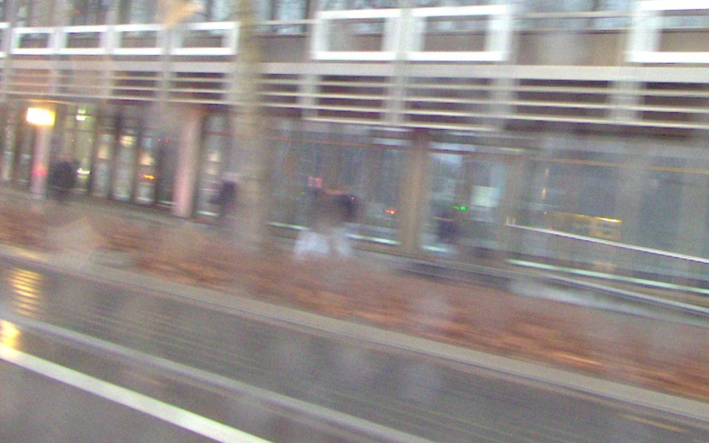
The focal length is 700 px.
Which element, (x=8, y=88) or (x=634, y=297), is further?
(x=8, y=88)

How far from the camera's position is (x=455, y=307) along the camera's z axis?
8.74m

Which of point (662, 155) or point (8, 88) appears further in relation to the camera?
point (8, 88)

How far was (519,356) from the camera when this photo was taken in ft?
24.9

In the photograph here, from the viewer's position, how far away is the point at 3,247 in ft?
42.2

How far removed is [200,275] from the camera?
10329 mm

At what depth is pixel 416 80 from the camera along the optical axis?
15.7 metres

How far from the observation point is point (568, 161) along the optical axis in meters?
17.3

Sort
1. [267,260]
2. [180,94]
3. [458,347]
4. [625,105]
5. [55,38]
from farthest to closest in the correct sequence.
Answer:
1. [55,38]
2. [180,94]
3. [625,105]
4. [267,260]
5. [458,347]

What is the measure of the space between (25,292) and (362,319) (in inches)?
162

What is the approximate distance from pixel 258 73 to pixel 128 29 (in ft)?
37.2

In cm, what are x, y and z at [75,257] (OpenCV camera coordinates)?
(-454, 58, 1219)

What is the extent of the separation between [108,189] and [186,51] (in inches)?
391

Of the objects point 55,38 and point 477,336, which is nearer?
point 477,336

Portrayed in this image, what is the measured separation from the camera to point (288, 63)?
17.2m

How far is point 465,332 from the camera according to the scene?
7871mm

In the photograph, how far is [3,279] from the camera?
9.73 metres

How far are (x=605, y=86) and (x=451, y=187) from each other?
445 inches

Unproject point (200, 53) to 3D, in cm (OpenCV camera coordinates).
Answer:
(-398, -424, 1907)

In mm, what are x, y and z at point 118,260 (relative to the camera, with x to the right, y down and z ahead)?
(-4320, 695, 13612)

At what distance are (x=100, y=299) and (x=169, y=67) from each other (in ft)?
38.4

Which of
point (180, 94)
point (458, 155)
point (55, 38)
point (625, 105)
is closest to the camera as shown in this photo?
point (625, 105)

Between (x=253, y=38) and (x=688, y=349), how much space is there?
24.5ft
